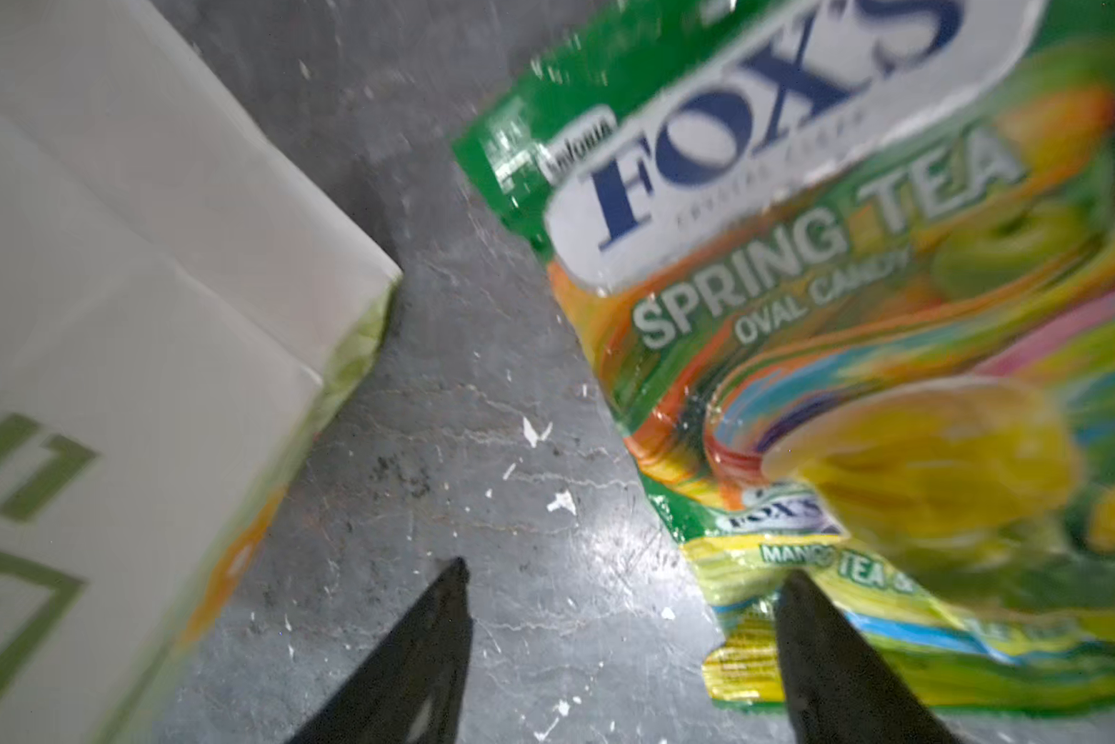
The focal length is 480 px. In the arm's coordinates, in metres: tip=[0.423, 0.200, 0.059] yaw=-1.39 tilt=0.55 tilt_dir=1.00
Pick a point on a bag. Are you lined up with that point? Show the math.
Bag: at (118, 259)
Where the gripper would land: (664, 521)
Error right in the picture ≈ -0.117 m
Error up in the picture ≈ 0.061 m
Picture right, in the arm's axes = (cos(yaw), sin(yaw)) = (cos(-1.39), sin(-1.39)) = (0.180, -0.984)
Picture up, in the arm's axes = (-sin(yaw), cos(yaw)) = (0.984, 0.180)
Move = error right × picture right + error up × picture up = -0.117 × (0.180, -0.984) + 0.061 × (0.984, 0.180) = (0.039, 0.126) m
Goal = tip + move = (0.423, 0.200) + (0.039, 0.126) = (0.462, 0.326) m
Distance to move = √(0.039² + 0.126²) = 0.132 m
Lined up (within 0.02 m)? 0.132 ≥ 0.02, so no
